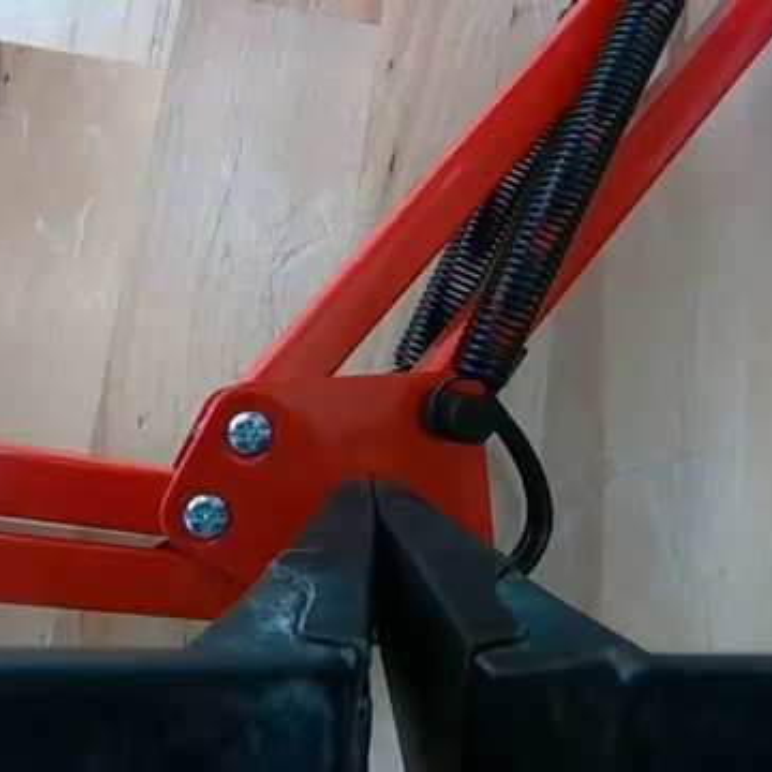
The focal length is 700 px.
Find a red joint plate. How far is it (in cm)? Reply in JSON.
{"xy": [346, 419], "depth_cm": 10.6}
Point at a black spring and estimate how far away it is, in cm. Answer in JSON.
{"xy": [586, 140], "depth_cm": 10.7}
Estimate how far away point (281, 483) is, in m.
0.10
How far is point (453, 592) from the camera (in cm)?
6.9
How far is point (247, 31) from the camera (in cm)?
14.8
